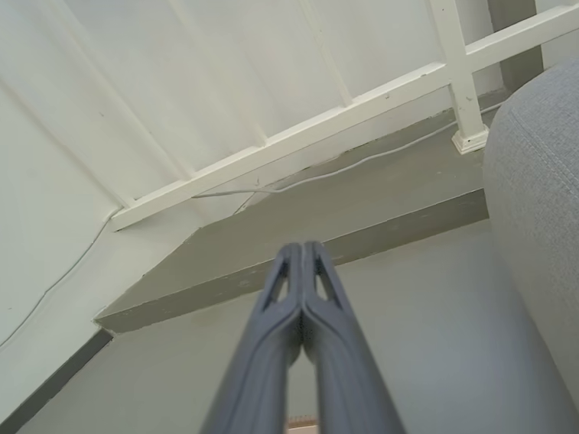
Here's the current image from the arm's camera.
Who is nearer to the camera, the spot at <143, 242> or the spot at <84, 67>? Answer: the spot at <84, 67>
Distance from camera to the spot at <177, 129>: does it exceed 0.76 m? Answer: yes
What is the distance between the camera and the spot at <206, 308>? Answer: 0.906 m
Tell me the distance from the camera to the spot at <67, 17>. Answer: 0.664 m
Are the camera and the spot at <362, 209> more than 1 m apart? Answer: no
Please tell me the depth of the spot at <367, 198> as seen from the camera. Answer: 0.797 m
